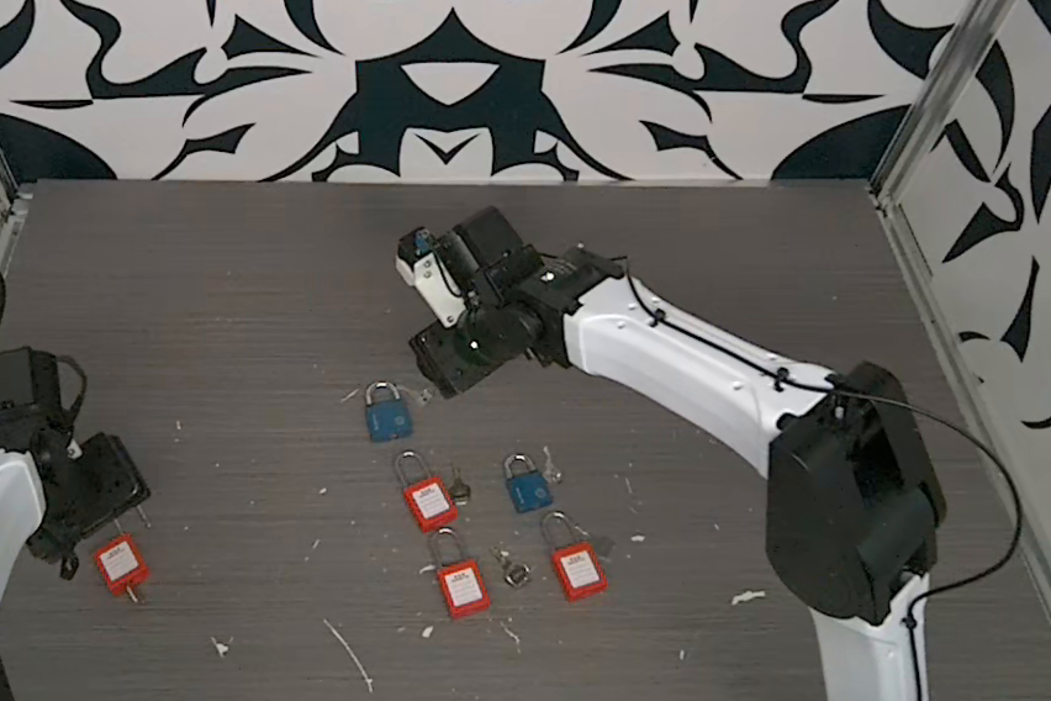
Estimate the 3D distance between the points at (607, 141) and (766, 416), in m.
0.752
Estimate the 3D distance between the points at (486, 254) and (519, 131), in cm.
52.5
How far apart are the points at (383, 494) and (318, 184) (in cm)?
48.7
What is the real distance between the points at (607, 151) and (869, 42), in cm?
33.5
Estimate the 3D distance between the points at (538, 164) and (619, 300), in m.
0.639
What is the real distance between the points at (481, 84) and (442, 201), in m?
0.177
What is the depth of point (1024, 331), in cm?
101.9
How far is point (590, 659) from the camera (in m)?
0.857
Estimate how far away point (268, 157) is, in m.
1.259
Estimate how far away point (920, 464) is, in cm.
55.6
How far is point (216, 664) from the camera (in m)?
0.858
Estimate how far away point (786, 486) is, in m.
0.526
